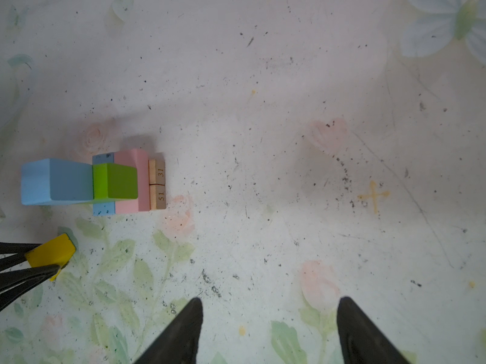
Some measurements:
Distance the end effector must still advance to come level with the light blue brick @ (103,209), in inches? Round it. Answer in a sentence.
Counting only the direction the gripper points, the light blue brick @ (103,209) is ahead of the jaw tips by 5 in.
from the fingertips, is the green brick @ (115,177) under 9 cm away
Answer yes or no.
No.
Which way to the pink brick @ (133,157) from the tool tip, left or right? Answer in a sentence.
In the photo, the pink brick @ (133,157) is found to the left of the gripper.
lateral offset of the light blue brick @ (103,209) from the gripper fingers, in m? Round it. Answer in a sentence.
Lining my fingers up with the light blue brick @ (103,209) takes a sideways move of 0.17 m to the left.
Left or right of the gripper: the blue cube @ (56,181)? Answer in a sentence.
In this image, the blue cube @ (56,181) sits on the gripper's left.
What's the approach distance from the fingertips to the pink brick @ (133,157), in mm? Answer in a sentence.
The gripper's remaining advance to be level with the pink brick @ (133,157) is 137 mm.
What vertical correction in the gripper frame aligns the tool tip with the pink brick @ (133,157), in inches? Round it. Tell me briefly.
Shift 1 in up.
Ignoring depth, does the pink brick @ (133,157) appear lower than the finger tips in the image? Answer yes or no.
No.
